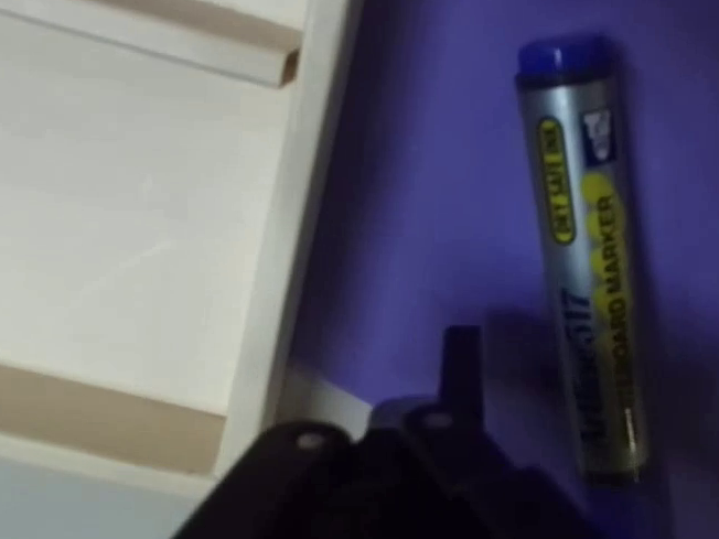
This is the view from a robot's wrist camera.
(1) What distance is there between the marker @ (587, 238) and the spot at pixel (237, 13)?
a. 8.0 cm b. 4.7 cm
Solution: a
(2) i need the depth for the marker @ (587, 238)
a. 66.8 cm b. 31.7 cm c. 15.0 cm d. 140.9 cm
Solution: c
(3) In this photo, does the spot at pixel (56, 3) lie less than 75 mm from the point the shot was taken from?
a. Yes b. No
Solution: b
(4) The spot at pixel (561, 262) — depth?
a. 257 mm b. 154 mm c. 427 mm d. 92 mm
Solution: b
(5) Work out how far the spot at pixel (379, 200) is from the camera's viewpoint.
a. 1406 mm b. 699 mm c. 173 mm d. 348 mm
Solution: c
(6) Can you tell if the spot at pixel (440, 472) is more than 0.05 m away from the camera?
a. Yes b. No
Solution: a
